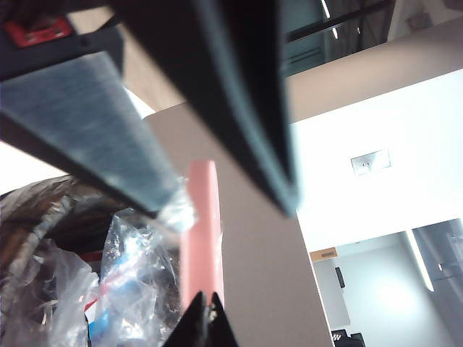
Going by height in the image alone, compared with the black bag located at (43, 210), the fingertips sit lower.
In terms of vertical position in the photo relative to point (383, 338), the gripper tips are further up.
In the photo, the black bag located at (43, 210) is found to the left of the gripper.
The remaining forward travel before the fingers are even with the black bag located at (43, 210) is 3 inches.
